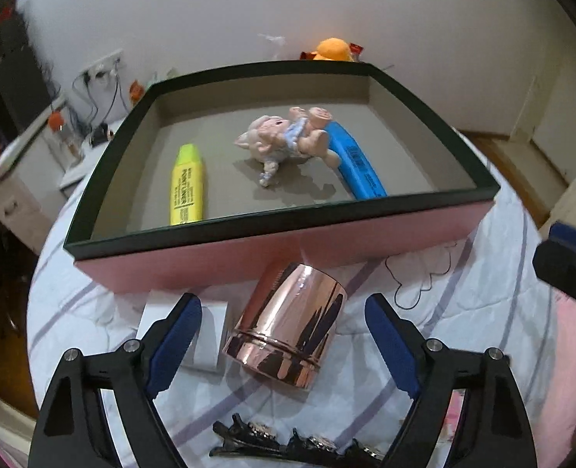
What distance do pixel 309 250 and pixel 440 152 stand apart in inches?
6.10

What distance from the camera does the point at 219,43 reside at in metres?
0.746

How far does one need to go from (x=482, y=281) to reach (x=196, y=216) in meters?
0.219

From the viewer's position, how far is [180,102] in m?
0.241

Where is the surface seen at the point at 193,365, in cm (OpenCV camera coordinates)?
(-4.6, 6.5, 9.8)

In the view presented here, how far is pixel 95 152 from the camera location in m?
0.712

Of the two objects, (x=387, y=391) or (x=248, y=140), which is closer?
(x=387, y=391)

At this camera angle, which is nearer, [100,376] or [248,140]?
[100,376]

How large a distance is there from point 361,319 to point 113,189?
19.8 centimetres

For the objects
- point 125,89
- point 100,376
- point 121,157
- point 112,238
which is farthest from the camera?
point 125,89

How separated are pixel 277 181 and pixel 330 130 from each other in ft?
0.230

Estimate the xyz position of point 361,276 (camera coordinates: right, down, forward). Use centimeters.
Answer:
(4.7, 2.7, 14.5)

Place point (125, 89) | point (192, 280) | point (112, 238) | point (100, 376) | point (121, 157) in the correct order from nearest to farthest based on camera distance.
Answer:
point (100, 376), point (112, 238), point (192, 280), point (121, 157), point (125, 89)

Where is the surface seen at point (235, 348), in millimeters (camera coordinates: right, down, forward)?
(-22, 49, 91)

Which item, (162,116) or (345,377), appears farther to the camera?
(162,116)

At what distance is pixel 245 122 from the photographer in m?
0.240

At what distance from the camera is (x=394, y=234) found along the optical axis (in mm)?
129

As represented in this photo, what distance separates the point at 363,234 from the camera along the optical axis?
4.81 inches

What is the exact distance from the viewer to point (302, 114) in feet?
0.538

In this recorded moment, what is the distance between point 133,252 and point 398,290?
0.155m

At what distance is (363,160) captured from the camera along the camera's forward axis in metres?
0.180

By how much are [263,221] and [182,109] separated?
0.240 metres

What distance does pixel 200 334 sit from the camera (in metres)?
0.106
